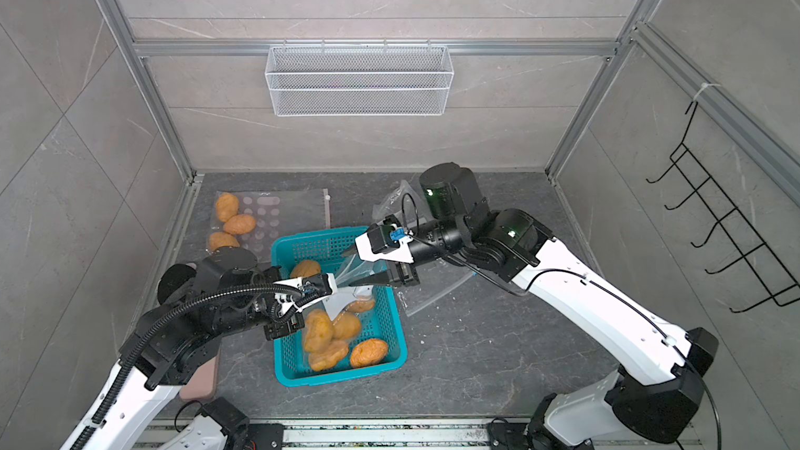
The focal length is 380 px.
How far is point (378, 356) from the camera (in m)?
0.810
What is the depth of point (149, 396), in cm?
40.4
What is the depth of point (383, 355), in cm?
82.8
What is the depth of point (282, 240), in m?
0.938
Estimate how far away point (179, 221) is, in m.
1.155
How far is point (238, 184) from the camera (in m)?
1.203
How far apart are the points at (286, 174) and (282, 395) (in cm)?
65.7
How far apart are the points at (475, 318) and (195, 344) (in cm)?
69.5
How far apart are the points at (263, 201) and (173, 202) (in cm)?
31.3
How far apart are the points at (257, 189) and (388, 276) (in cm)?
76.1
